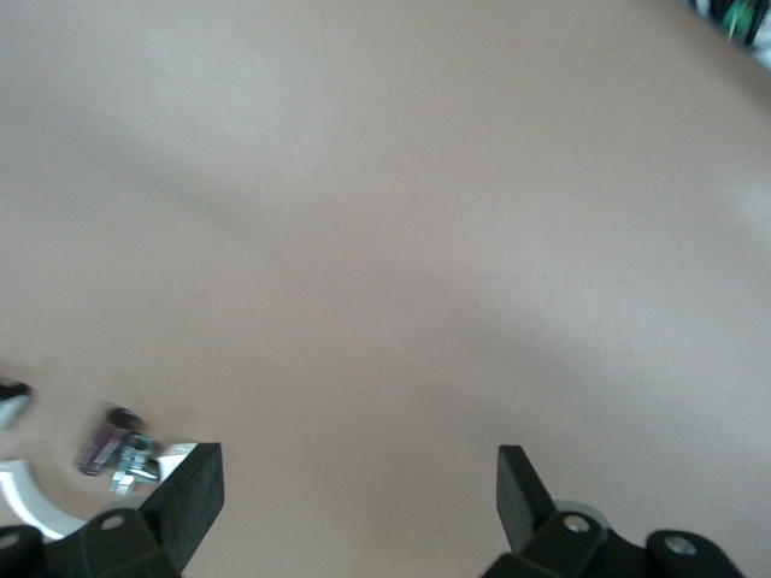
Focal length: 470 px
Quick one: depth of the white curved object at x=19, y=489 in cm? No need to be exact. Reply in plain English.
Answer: The distance between the lens and the white curved object at x=19, y=489 is 45 centimeters.
